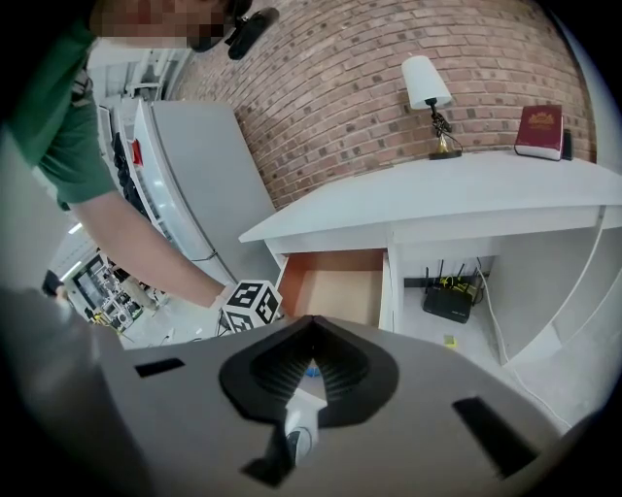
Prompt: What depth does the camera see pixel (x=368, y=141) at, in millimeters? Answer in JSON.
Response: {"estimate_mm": 577}

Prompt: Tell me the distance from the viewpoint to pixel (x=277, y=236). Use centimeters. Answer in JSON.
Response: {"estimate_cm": 27.4}

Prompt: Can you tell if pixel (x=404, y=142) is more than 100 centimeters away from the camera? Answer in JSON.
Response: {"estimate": false}

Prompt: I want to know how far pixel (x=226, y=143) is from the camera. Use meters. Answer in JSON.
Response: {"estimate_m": 0.665}

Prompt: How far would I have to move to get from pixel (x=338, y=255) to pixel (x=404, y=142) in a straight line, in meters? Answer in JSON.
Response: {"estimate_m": 0.595}

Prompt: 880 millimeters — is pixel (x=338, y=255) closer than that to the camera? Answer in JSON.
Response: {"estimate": true}

